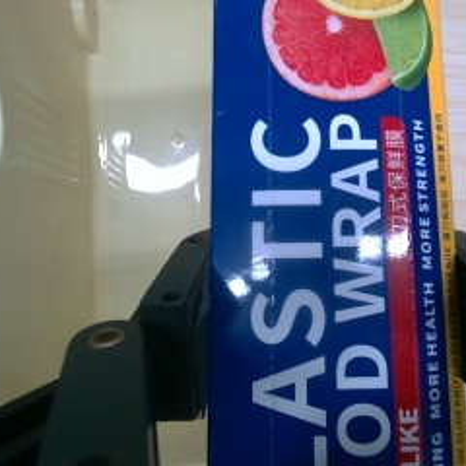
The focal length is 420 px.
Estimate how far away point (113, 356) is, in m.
0.063
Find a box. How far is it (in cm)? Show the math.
Location: (336, 387)
Opposite edges: (212, 233), (453, 233)
Apparent size = 453 − 212 = 241 px
Physical size ≈ 5.0 cm
Distance from the camera = focal length × physical size / apparent size = 420 × 5.0 / 241 = 8.7 cm
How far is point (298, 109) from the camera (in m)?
0.090
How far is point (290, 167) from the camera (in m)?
0.088
